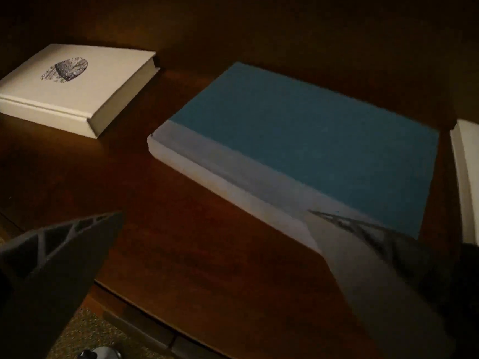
1. which way does the blue book at x=284, y=147 need to move to get to the white book at x=70, y=88? left or right?
Left.
2. Which vertical direction in the frame gets the white book at x=70, y=88 over to the blue book at x=284, y=147?
Down.
